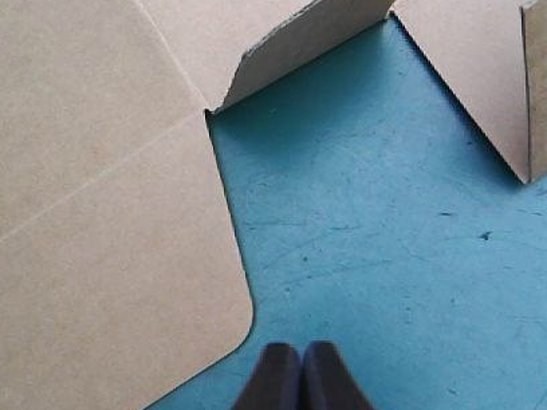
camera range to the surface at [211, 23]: 318 mm.
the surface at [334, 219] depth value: 301 mm.
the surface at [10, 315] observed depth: 300 mm.
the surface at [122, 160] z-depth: 309 mm.
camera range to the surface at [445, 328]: 290 mm.
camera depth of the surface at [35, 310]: 300 mm.
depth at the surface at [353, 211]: 301 mm.
